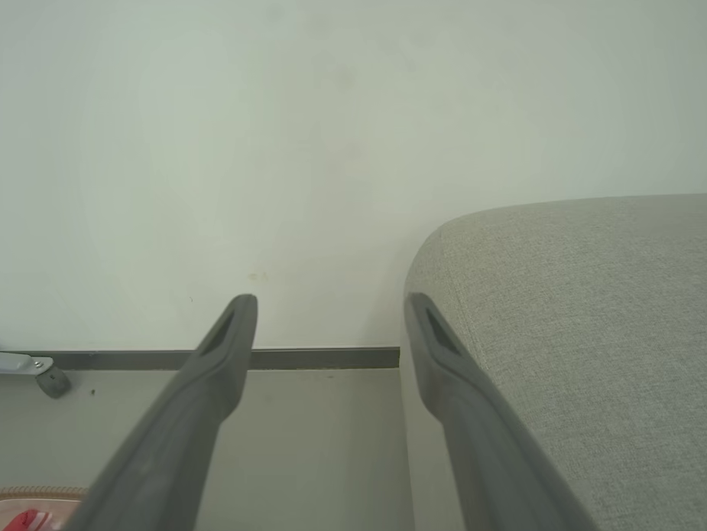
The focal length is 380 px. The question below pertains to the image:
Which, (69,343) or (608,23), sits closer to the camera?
(608,23)

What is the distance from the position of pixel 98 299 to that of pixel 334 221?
18.06 inches

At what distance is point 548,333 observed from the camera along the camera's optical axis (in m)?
0.25

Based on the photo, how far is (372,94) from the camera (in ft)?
1.50

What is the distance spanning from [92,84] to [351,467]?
2.036 feet

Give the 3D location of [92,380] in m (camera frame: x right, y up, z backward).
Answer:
(-0.520, -0.228, -0.711)

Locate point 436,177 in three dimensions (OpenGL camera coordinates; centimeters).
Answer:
(11.0, 11.5, -50.2)

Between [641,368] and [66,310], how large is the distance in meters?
0.84

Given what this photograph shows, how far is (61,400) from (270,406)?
41.9 centimetres

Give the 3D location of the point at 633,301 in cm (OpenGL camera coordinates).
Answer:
(18.9, -2.4, -24.9)

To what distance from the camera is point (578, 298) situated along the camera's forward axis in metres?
0.26

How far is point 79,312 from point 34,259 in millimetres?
116

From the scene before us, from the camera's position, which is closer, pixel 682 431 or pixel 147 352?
pixel 682 431

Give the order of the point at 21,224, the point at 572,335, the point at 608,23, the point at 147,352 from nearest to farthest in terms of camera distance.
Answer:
the point at 572,335, the point at 608,23, the point at 21,224, the point at 147,352

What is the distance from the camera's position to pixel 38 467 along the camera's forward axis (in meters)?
0.55

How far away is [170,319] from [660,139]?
0.77 m

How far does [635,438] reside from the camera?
17.4 cm

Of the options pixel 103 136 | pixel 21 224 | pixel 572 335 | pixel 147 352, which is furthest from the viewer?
pixel 147 352

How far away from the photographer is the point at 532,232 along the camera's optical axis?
1.177ft

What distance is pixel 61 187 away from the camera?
21.59 inches

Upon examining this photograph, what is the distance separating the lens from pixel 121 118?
49.4cm

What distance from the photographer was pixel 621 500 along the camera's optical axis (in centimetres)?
15.5

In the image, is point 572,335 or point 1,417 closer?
point 572,335
